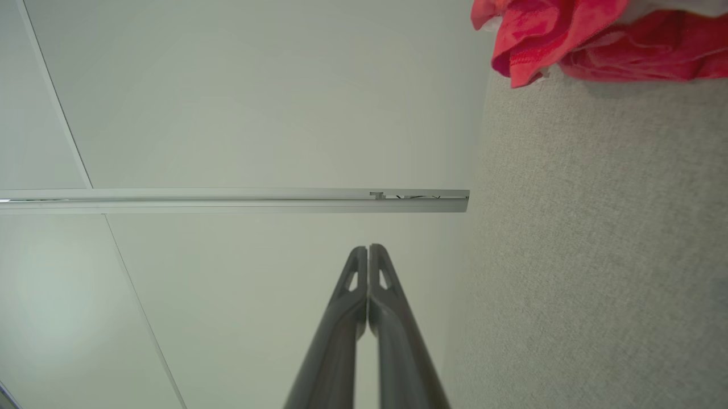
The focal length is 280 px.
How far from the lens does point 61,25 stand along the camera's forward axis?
0.600 meters

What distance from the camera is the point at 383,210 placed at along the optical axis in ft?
2.532

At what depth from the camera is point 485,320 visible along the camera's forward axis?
0.317m

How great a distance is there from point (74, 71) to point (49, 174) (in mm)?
307

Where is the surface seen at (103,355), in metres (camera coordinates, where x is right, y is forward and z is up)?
(-0.973, 1.013, -0.488)

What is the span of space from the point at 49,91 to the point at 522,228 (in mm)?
1067

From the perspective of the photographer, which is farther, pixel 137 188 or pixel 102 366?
pixel 102 366

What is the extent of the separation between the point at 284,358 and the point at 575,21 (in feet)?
3.659

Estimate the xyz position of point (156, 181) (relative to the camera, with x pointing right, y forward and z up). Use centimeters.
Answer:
(-55.4, 74.6, 12.0)

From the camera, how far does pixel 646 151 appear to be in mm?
133

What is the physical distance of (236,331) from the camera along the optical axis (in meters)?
0.951

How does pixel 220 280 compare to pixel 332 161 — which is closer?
pixel 332 161

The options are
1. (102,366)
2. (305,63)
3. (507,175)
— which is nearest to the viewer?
(507,175)

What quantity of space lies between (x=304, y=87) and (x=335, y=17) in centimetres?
15.7

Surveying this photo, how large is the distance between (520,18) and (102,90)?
0.909 meters

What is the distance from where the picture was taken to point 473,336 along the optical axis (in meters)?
0.359

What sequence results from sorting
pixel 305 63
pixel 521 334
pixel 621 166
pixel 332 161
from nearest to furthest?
pixel 621 166
pixel 521 334
pixel 305 63
pixel 332 161

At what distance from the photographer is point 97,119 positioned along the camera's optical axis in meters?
0.684

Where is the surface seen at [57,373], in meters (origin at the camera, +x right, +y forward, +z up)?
(-1.235, 1.064, -0.600)

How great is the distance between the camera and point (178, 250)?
0.828m

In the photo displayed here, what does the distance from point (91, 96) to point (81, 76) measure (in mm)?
48

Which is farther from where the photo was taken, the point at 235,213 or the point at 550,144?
the point at 235,213

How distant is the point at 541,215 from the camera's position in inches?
8.54
